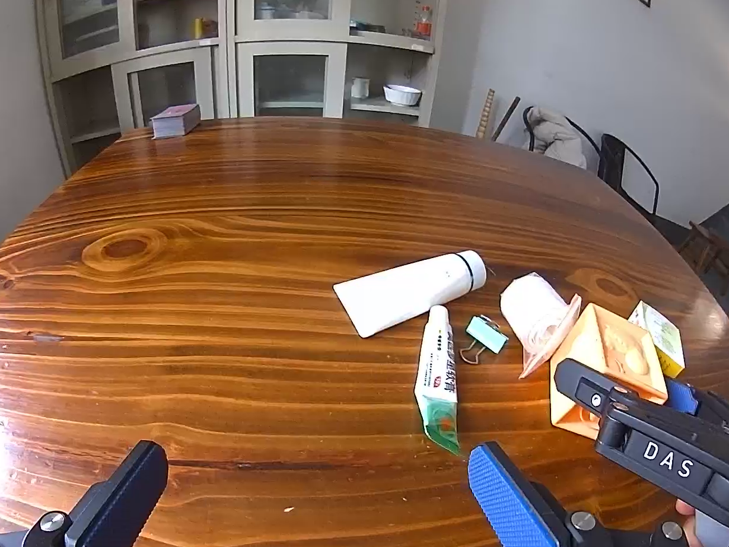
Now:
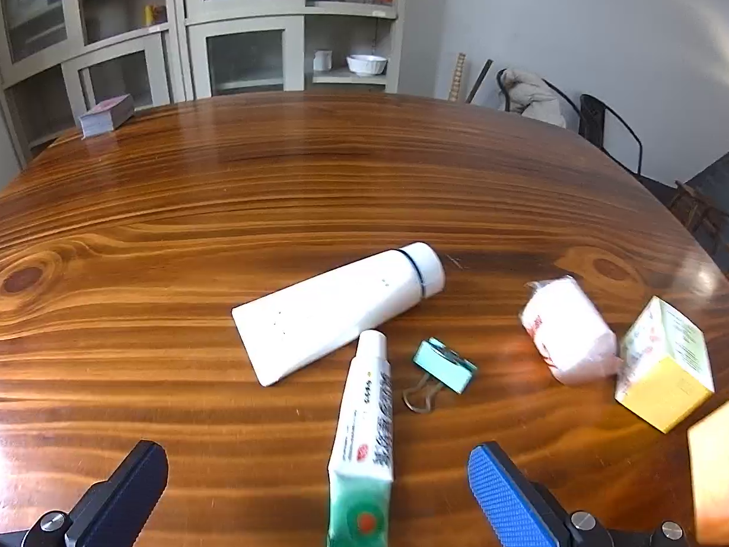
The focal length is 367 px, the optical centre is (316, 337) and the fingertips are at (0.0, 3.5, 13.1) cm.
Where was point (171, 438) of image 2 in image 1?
[293, 368]
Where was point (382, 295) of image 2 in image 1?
[445, 283]
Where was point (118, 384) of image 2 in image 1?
[243, 330]
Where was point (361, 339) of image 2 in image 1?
[432, 311]
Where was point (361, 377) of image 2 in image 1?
[434, 333]
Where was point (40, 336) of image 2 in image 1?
[156, 292]
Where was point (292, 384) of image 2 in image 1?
[382, 338]
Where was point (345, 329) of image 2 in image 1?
[418, 306]
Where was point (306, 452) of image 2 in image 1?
[397, 382]
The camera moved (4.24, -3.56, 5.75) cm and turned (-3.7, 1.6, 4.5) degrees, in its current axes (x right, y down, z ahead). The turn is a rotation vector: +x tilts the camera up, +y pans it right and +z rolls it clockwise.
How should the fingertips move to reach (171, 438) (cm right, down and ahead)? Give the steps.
Same point in image 1: (293, 368)
Lens distortion: too large to triangulate
Estimated depth ≈ 13.7 cm
Right of the camera ≈ -5.9 cm
Down from the camera ≈ 4.1 cm
From the fingertips = (right, down, depth) - fingertips = (-5.9, 4.1, 13.7) - (0.0, 3.5, 13.1) = (-5.9, 0.6, 0.6) cm
Would the fingertips close on that exact spot? no
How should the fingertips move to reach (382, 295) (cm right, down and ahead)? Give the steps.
Same point in image 1: (445, 283)
Lens distortion: too large to triangulate
Estimated depth ≈ 16.1 cm
Right of the camera = (x - centre x) × depth / focal length = (382 - 316) × 16.1 / 367 = 2.9 cm
Down from the camera = (y - centre y) × depth / focal length = (295 - 337) × 16.1 / 367 = -1.8 cm
From the fingertips = (right, down, depth) - fingertips = (2.9, -1.8, 16.1) - (0.0, 3.5, 13.1) = (2.9, -5.3, 3.0) cm
Would the fingertips close on that exact spot? no
